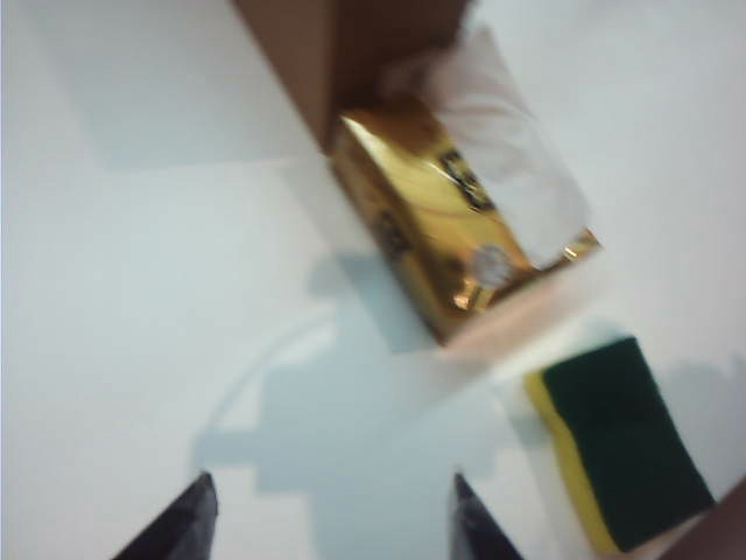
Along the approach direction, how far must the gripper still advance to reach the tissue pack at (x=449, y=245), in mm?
193
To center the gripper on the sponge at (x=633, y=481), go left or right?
right
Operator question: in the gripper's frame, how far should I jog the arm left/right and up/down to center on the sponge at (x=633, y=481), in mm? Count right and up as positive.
[147, -161]
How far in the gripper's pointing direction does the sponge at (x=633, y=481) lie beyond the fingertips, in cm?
14.2
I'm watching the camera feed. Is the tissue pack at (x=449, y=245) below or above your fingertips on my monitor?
above
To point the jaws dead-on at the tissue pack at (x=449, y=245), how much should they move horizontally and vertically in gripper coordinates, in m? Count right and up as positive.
[0.043, -0.041]
